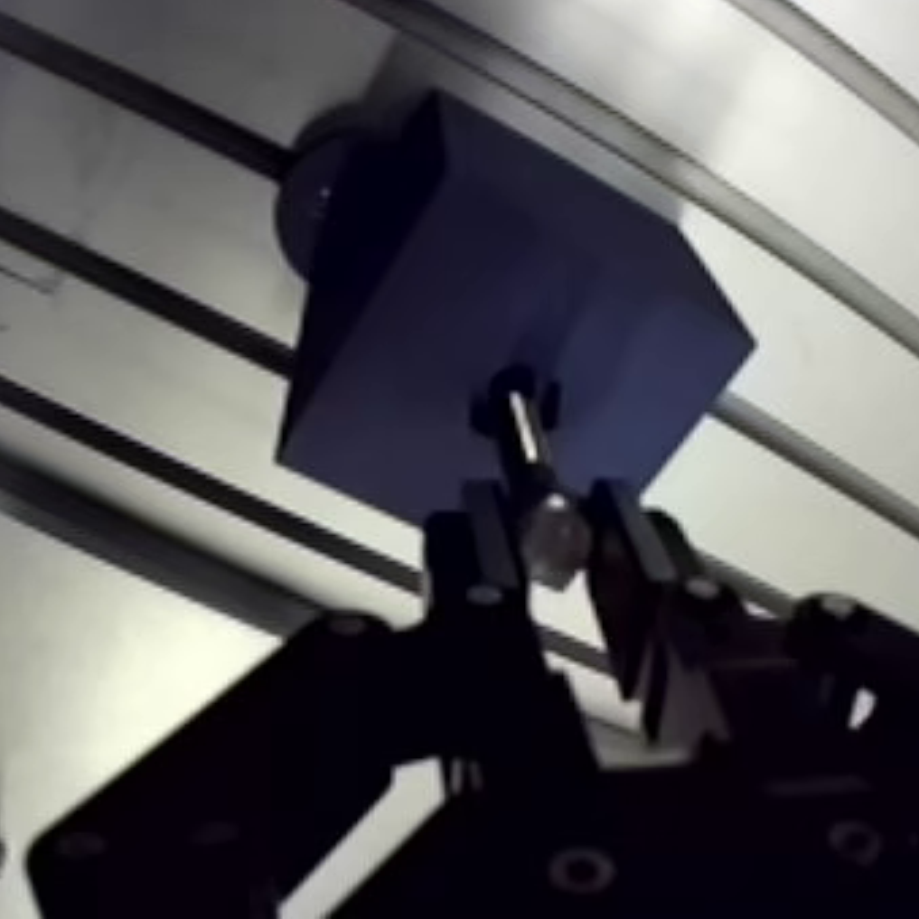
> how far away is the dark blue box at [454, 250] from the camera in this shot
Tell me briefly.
It's 19.6 cm away.
